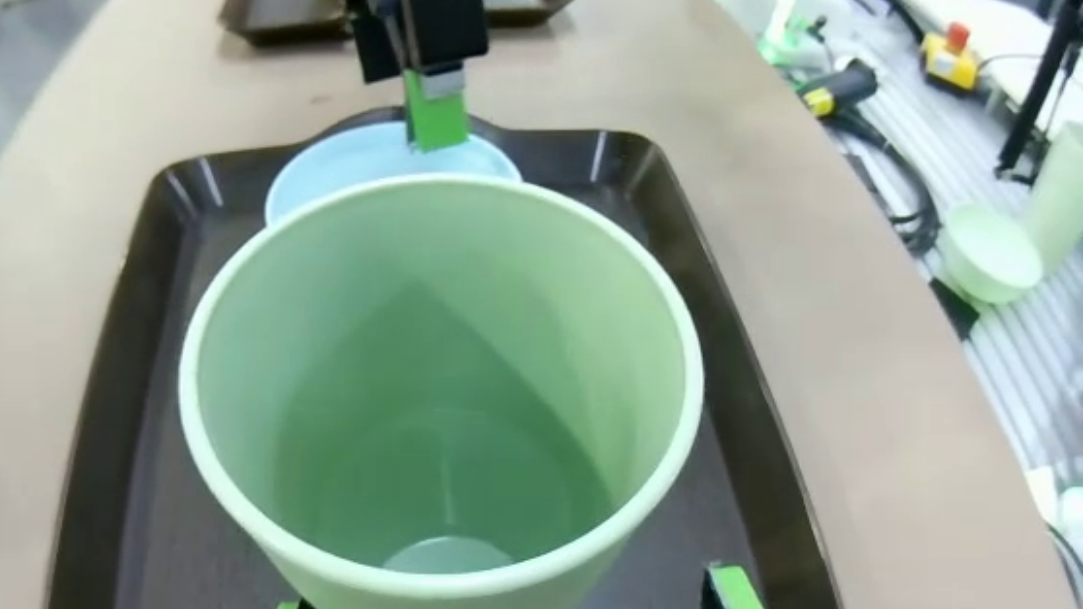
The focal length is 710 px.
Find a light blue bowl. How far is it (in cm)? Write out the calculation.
Position in the image: (373, 152)
Edges: (273, 182), (491, 145)
Size in pixels = √((491 - 273)² + (182 - 145)²) = 221 px
Real size ≈ 10.2 cm
Depth = focal length × real size / size in pixels = 710 × 10.2 / 221 = 32.8 cm
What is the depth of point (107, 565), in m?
0.245
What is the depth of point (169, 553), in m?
0.256
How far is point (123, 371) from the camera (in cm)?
29.1
